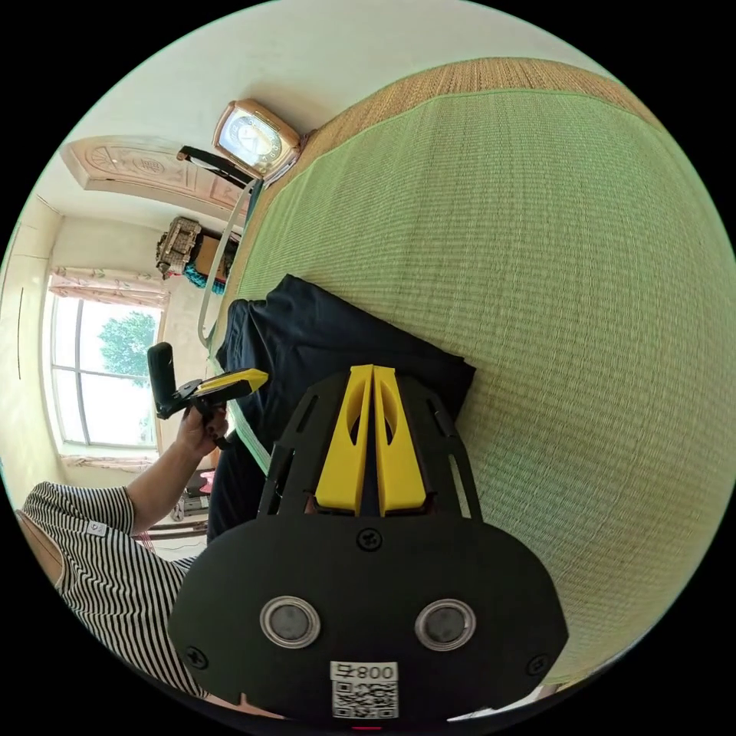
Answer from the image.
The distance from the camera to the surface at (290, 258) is 40 centimetres.
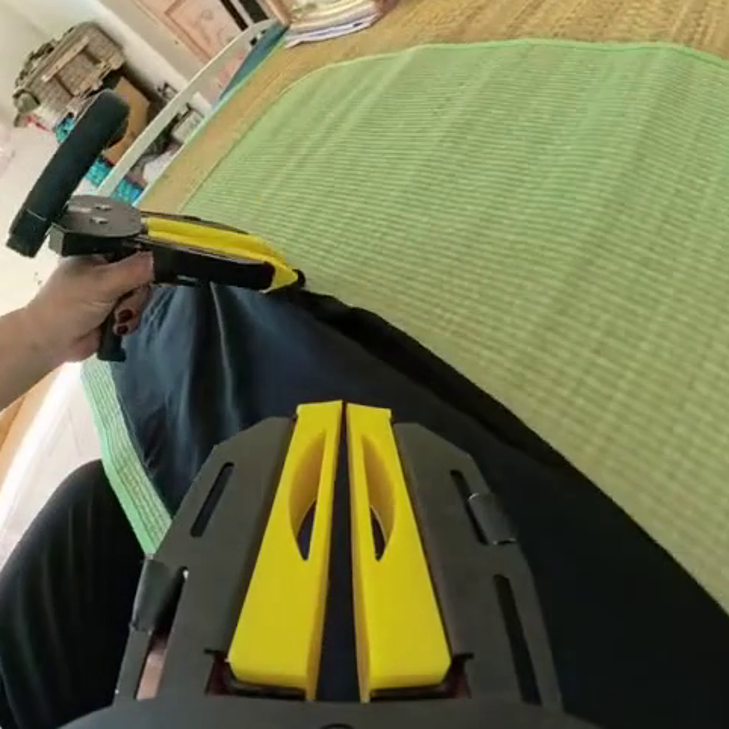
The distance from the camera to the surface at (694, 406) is 20 centimetres.
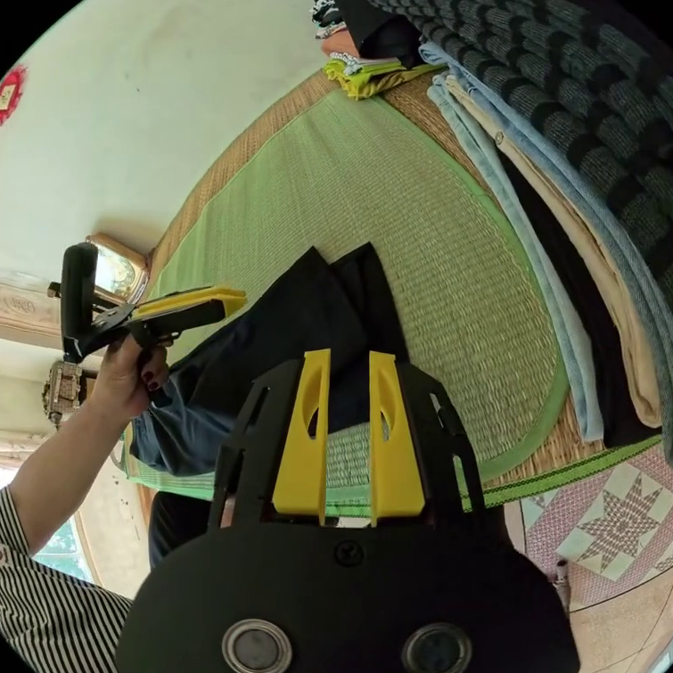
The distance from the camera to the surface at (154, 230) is 88 centimetres.
